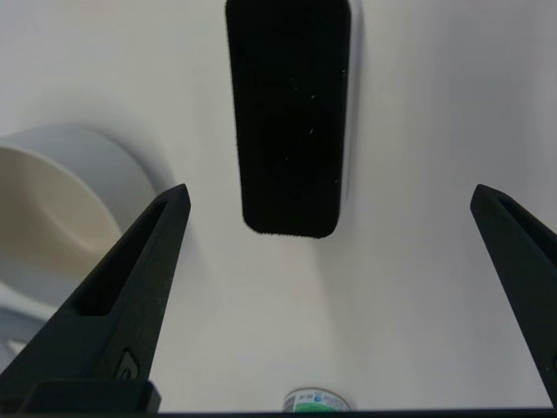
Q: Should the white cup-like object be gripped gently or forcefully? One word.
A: Gently
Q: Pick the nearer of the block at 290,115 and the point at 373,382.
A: The block at 290,115 is nearer.
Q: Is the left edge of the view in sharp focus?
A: No, slightly blurry
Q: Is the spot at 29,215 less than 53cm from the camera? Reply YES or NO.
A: YES
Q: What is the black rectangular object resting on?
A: The black rectangular object is resting on a white surface.
